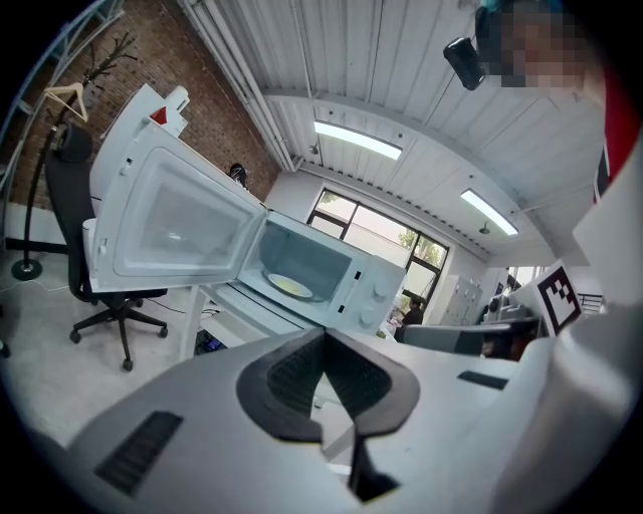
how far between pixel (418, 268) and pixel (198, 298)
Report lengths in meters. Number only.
3.70
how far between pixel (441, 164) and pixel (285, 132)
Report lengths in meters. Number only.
2.66
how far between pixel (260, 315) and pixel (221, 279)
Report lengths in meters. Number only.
0.14
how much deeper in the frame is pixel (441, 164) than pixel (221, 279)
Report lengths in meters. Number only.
1.23
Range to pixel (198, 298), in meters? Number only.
0.38
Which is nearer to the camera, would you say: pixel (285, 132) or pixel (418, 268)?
pixel (285, 132)
